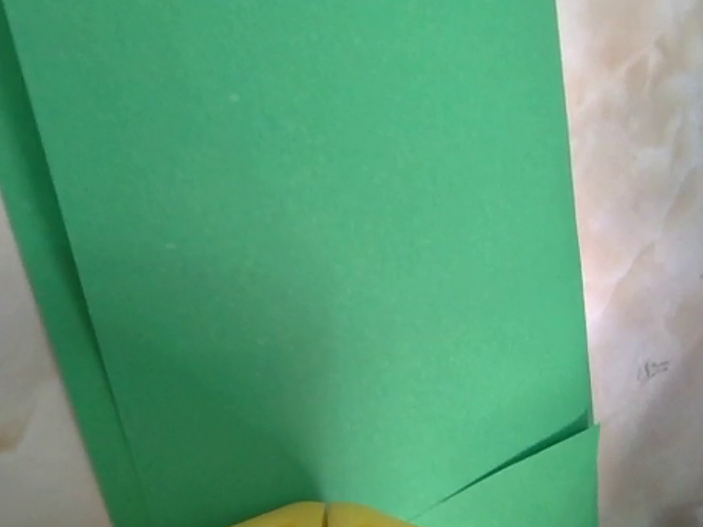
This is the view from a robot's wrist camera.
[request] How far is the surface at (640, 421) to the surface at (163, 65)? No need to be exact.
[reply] Straight line: 14 cm.
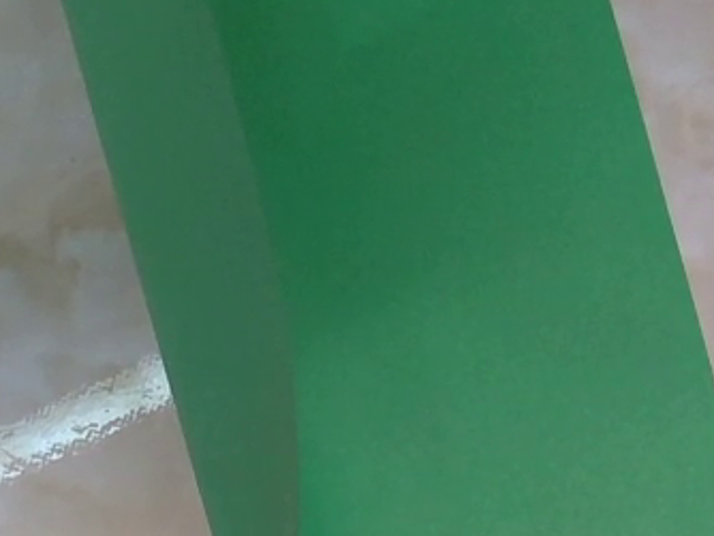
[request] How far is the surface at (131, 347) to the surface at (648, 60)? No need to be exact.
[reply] Straight line: 12 cm.
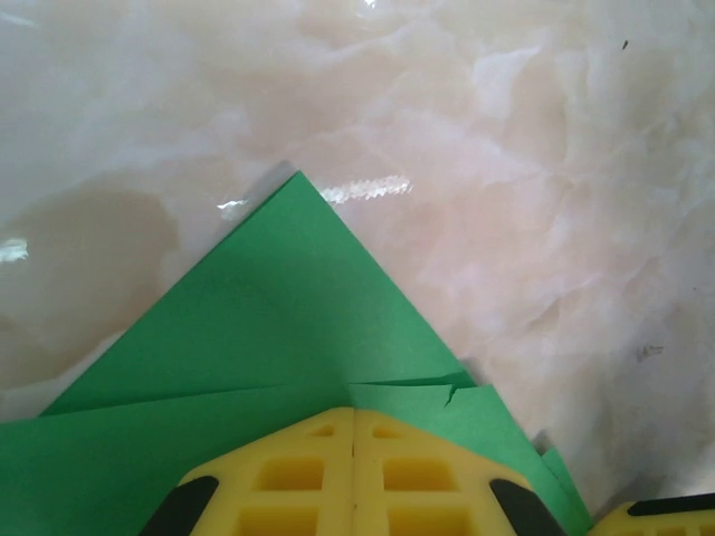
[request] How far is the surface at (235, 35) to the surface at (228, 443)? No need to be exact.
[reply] Straight line: 7 cm.
